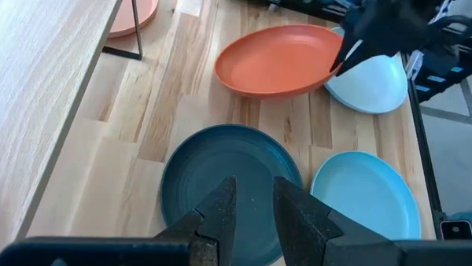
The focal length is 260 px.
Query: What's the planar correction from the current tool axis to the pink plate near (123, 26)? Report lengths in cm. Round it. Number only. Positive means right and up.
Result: -20, 10
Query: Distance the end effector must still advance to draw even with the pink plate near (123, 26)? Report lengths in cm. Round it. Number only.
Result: 37
